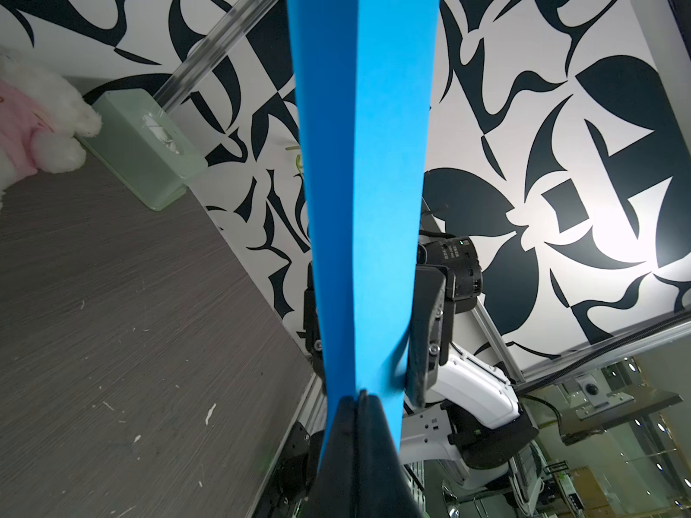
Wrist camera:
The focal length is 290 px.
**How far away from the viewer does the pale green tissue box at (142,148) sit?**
21 inches.

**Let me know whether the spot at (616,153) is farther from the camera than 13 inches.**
Yes.

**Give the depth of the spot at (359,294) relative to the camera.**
3 inches.

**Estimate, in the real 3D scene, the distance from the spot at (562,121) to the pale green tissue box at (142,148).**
32 inches.

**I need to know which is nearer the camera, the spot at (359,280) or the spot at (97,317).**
The spot at (359,280).

